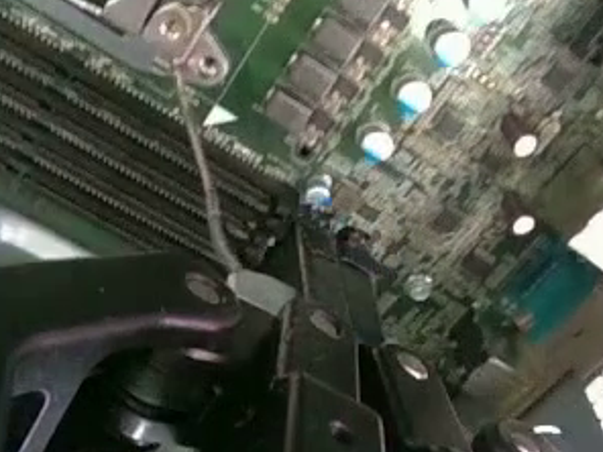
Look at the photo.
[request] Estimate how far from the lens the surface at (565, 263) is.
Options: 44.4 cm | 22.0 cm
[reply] 22.0 cm
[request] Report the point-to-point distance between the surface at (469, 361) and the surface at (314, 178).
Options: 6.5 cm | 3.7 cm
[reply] 6.5 cm
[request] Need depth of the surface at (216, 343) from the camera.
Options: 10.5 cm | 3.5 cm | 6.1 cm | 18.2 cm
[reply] 10.5 cm
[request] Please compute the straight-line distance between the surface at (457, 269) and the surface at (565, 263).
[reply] 2.8 cm
